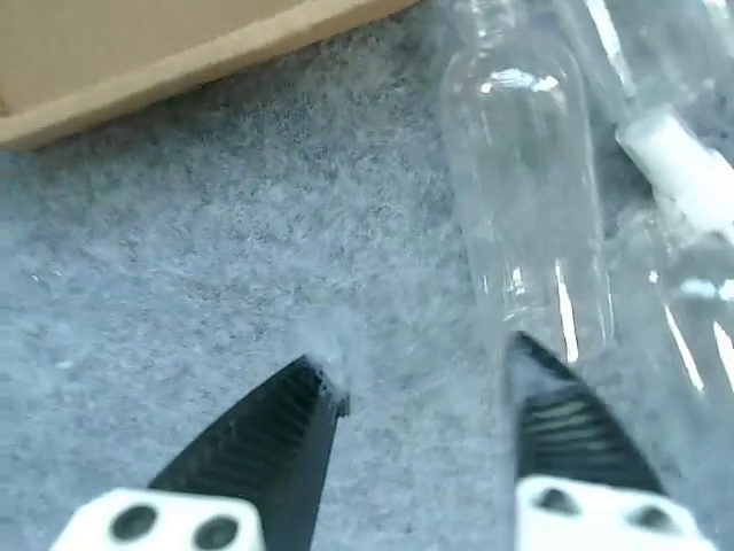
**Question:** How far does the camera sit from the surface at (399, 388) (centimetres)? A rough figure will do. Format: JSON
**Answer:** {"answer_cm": 20}

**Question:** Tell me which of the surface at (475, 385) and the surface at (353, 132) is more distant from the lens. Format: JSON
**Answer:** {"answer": "surface at (475, 385)"}

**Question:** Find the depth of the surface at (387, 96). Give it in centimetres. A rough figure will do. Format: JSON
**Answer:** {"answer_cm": 17}

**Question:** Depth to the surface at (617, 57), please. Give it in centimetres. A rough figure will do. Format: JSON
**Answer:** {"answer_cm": 16}

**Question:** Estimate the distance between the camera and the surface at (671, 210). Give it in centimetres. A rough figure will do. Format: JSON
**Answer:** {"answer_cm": 18}

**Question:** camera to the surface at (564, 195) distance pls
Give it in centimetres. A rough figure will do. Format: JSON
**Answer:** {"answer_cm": 18}

